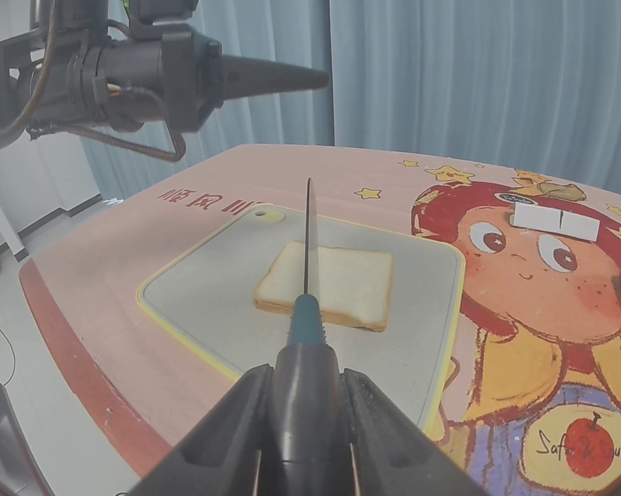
**Using depth, how far is the slice at 327,288 from the spot at pixel 92,268?**
That's roughly 28 centimetres.

**Using depth, how far is the spot at pixel 502,389 from the spot at pixel 430,25?**
That's roughly 105 centimetres.

**Using depth, how far is the spot at pixel 142,419 from the spot at pixel 363,286?**
That's roughly 18 centimetres.

**Using depth, how far is the spot at pixel 111,304 from the spot at pixel 396,185?**
That's roughly 39 centimetres.

**If you measured from the camera, would the slice at 327,288 or the spot at pixel 396,185 be closer?**
The slice at 327,288, it seems.

